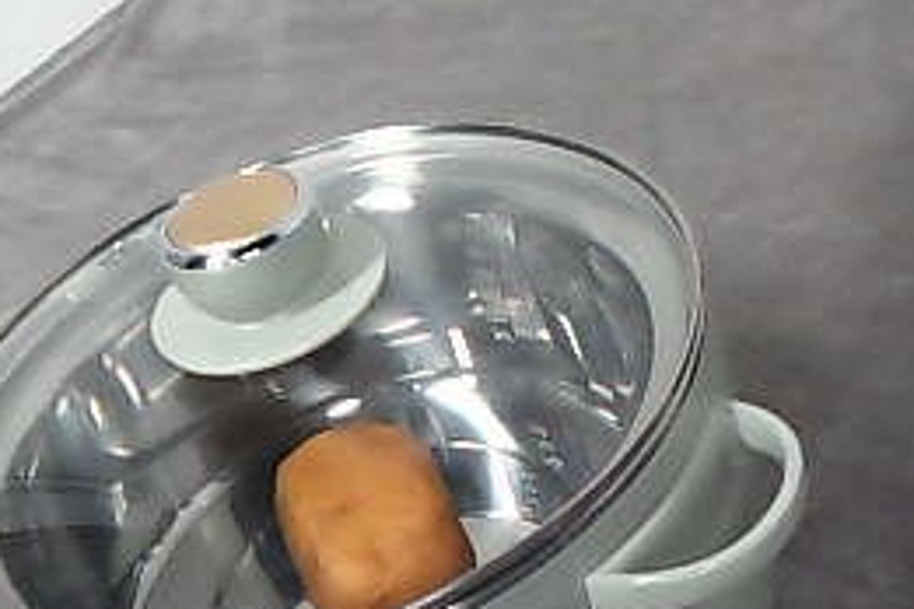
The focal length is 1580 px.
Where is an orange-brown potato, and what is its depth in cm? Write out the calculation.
Position in the image: (365, 512)
Endpoints: (292, 548), (444, 485)
Size in the image = √((444 − 292)² + (548 − 485)²) = 165 px
True size ≈ 5.0 cm
Depth = focal length × true size / size in the image = 1580 × 5.0 / 165 = 47.9 cm
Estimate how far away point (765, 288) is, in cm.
65.3
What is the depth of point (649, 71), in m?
0.802
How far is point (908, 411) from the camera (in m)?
0.579
